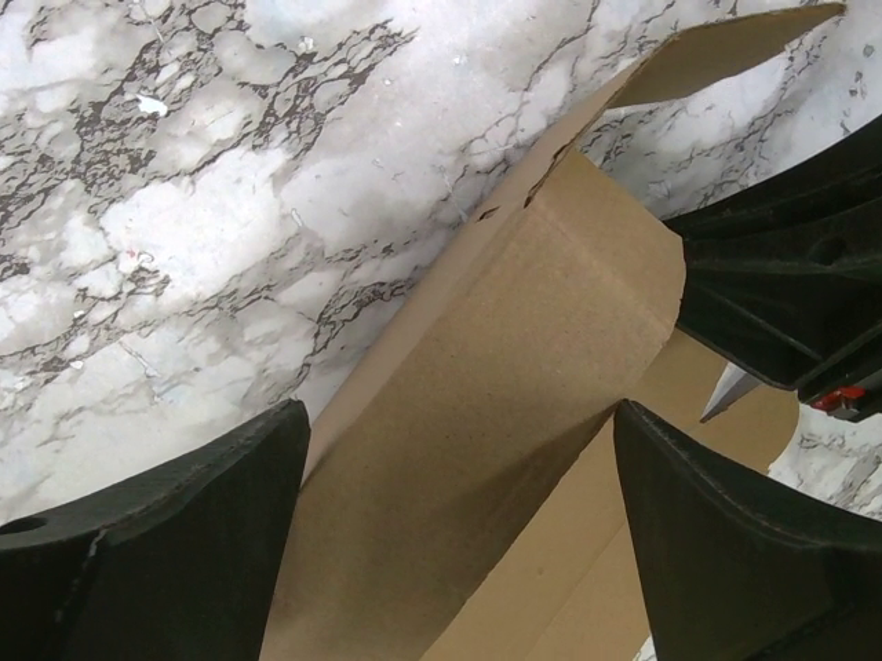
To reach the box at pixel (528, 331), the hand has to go right.
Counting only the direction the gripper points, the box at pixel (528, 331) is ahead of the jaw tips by 1 cm.
